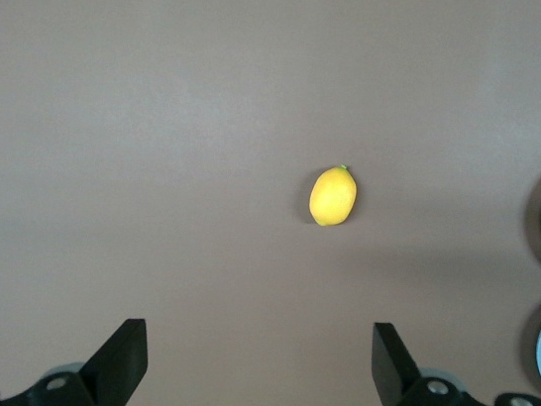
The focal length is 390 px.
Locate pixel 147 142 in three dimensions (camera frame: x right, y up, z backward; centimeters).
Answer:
(-19.5, 9.6, -61.2)

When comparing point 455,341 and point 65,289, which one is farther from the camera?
point 65,289

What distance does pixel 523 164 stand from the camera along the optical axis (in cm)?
55.5

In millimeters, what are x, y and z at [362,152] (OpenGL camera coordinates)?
(140, 78, -579)

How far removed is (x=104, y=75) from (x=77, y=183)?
178 millimetres

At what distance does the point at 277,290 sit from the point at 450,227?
28.5 centimetres

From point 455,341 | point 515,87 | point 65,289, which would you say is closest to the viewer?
point 515,87

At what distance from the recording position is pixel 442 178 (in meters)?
0.570

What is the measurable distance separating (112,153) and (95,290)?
0.752ft

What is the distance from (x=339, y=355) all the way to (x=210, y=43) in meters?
0.531

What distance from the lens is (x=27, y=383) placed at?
680mm

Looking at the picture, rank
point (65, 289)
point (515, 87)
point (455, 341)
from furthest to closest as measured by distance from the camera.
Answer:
point (65, 289), point (455, 341), point (515, 87)

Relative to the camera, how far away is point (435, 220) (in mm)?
578

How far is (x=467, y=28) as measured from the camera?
543 millimetres

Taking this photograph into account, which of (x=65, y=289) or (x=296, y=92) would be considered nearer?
(x=296, y=92)

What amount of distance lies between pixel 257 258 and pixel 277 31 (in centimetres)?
35.2

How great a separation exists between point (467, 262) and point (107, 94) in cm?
62.0

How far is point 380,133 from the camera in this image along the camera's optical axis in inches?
22.55

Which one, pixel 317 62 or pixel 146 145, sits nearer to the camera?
pixel 317 62

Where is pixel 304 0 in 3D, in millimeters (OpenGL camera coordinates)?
(51, 302, -563)

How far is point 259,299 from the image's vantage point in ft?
2.036

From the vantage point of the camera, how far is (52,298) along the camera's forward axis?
0.658 m

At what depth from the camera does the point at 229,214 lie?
61.1 centimetres
